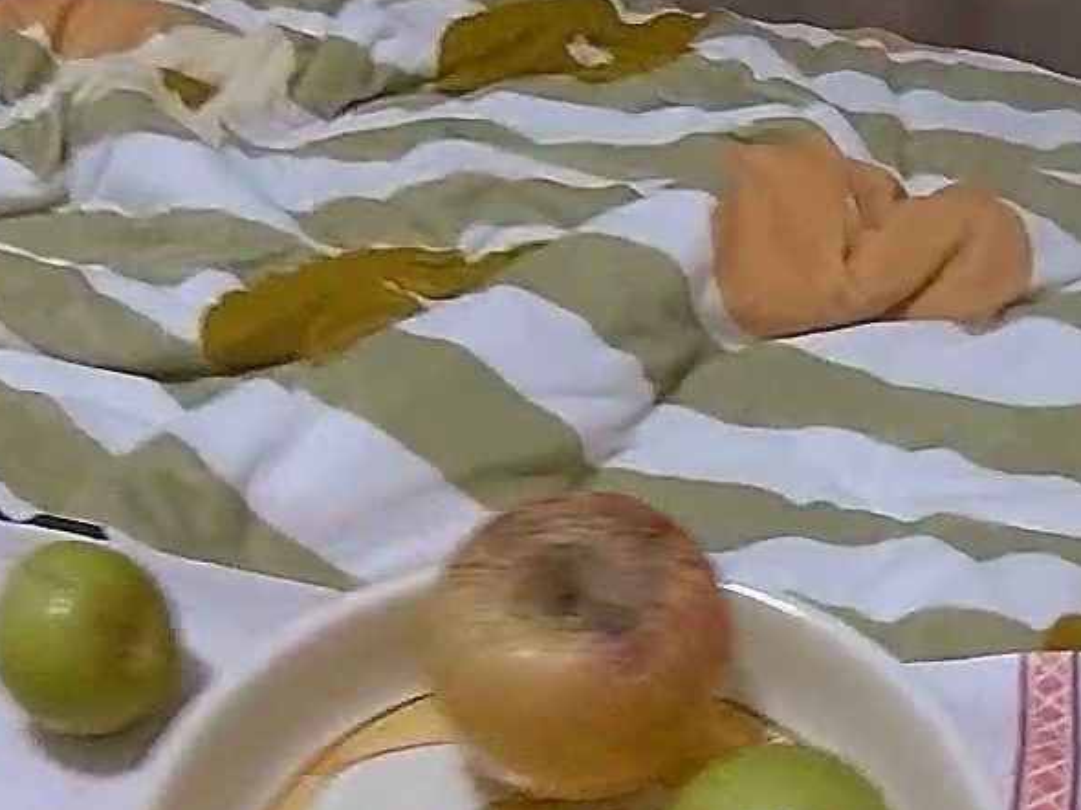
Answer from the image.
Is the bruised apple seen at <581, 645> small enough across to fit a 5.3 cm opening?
Nope

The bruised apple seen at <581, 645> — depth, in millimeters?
296 mm

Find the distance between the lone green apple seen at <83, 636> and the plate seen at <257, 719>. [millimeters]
52 mm

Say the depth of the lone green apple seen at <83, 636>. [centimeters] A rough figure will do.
33 cm

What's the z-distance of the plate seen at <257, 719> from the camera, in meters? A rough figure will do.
0.33 m

